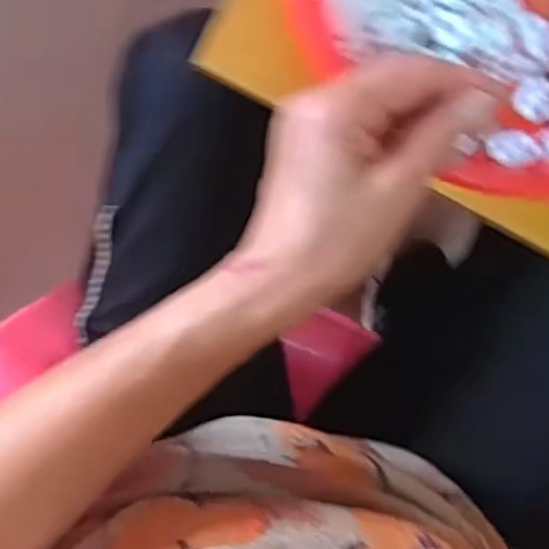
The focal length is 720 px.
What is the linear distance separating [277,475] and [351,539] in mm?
63

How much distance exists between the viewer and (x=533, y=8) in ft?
1.25

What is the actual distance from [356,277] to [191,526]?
146 millimetres

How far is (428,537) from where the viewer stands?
0.35 meters

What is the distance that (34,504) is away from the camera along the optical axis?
30.3 cm

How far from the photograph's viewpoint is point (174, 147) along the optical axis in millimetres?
405

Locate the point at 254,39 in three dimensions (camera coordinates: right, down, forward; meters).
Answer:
(-0.011, -0.116, 0.352)

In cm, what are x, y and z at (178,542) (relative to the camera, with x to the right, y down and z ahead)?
(-4.6, 12.4, 34.0)

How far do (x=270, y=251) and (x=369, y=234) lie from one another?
1.60 inches

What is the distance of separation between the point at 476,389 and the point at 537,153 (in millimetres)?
204

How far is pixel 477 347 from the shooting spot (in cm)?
52.7

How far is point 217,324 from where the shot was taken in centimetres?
30.0

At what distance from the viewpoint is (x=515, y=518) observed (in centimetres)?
52.1

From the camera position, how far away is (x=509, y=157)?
38.4cm

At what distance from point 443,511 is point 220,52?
0.27 meters

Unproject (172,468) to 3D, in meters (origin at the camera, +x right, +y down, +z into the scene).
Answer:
(-0.055, 0.102, 0.383)

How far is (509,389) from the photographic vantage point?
0.52 meters
